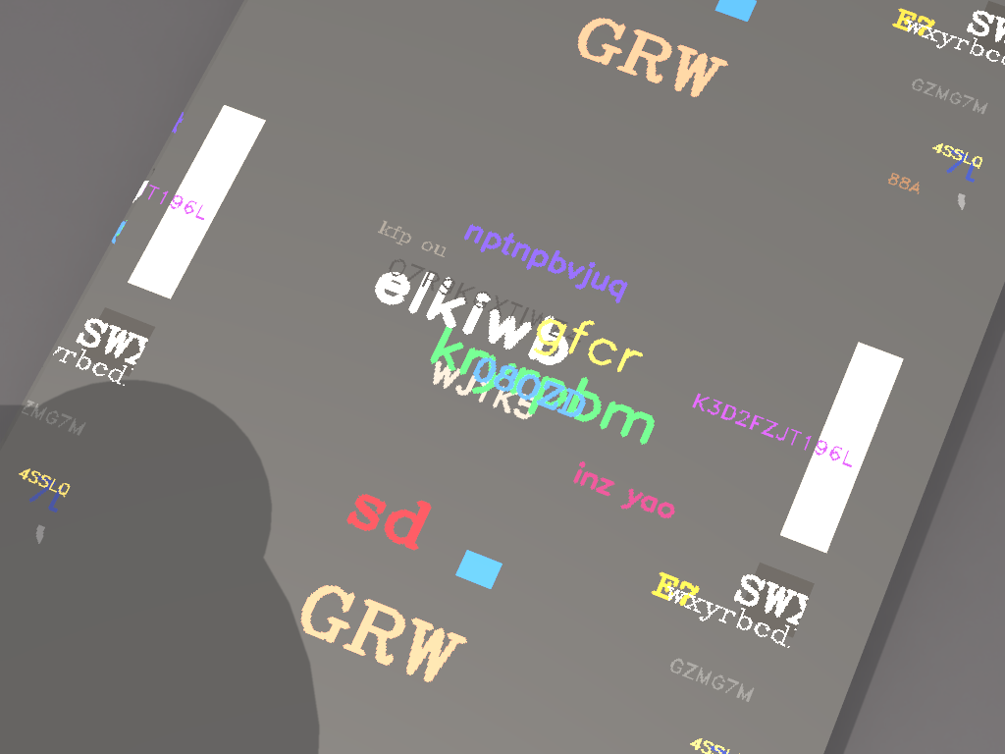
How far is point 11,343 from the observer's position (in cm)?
47.5

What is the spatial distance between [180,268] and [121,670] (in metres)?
0.073

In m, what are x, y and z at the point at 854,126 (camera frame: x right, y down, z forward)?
(0.062, -0.044, 0.482)

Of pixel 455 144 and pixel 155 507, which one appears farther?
pixel 455 144

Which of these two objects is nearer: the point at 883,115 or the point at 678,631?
the point at 678,631

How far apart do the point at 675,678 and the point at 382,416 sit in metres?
0.066

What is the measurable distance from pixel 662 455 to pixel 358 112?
0.084m

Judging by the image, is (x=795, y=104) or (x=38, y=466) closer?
(x=38, y=466)

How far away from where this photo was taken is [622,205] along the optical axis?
18.69 inches

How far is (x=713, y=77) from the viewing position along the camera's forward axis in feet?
1.596

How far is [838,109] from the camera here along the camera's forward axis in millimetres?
484

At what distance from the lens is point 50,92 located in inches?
19.57

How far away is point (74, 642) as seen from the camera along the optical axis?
0.438 m

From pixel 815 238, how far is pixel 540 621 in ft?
0.280

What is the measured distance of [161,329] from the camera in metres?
0.463

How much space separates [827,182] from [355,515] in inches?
4.04

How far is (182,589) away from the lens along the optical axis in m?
0.443

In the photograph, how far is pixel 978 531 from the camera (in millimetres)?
462

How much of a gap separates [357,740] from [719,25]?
14.8 centimetres

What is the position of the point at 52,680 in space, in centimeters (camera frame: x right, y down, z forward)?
(-7.1, 4.8, 43.5)

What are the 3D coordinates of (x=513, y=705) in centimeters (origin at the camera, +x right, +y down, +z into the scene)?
(0.2, 5.2, 43.5)
